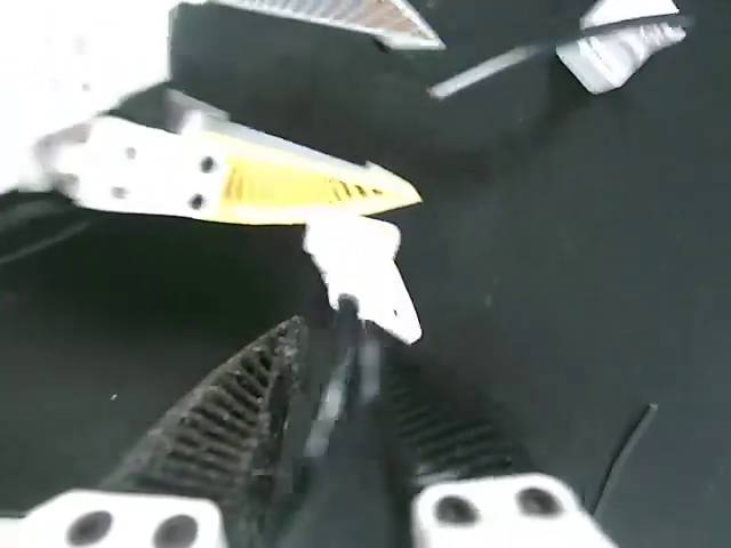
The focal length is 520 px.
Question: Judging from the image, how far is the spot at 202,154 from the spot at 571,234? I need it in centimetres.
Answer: 20.3 centimetres.

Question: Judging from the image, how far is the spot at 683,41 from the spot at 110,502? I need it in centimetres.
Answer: 30.7 centimetres.

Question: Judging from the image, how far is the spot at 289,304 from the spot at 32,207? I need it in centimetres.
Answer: 10.9 centimetres.

